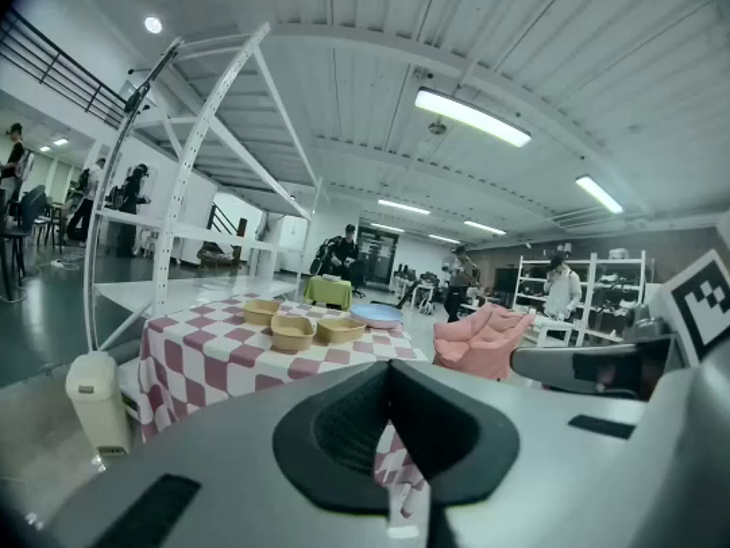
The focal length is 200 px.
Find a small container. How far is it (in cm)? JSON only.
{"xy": [328, 335], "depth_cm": 59.1}
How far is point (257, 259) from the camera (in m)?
2.29
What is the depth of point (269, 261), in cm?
234.9
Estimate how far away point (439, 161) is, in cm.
309.9
